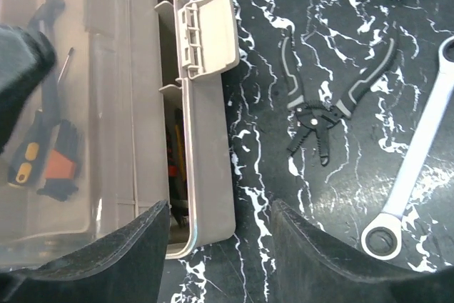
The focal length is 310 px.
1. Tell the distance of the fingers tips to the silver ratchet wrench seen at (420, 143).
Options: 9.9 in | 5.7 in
9.9 in
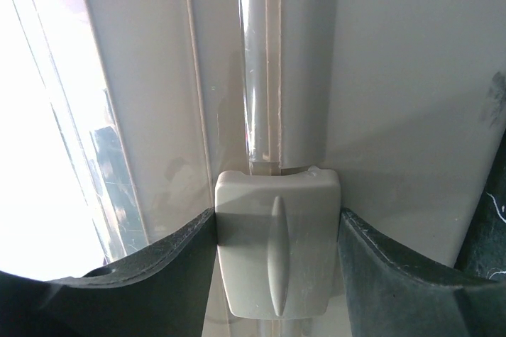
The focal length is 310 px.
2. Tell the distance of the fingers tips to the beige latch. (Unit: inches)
0.8 in
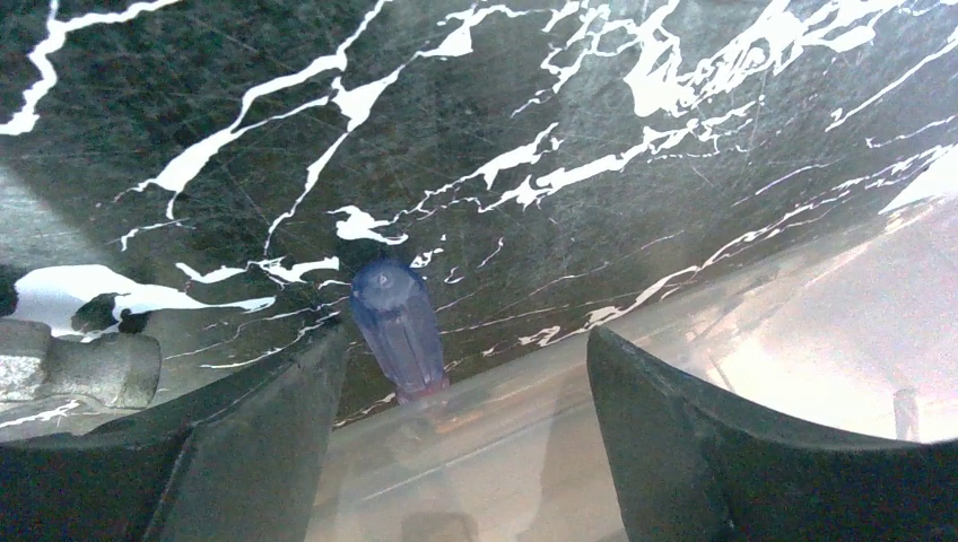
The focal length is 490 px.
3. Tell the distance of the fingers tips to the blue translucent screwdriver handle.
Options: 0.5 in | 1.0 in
1.0 in
